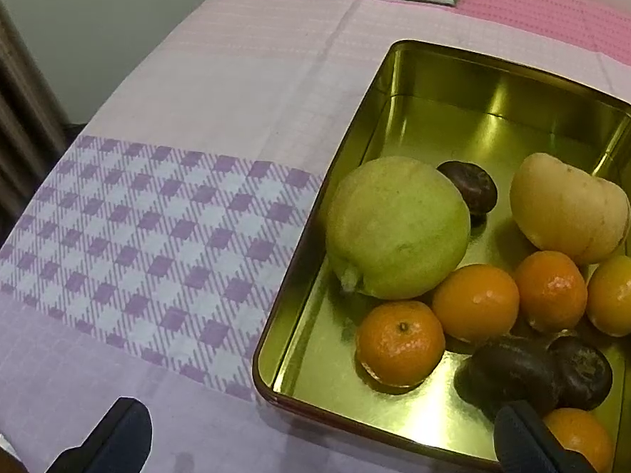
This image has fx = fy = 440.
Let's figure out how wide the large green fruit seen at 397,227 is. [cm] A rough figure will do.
6
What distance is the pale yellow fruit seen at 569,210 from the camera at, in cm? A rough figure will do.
18
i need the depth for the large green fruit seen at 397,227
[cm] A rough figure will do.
17
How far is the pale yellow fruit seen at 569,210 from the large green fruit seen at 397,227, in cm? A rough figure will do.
9
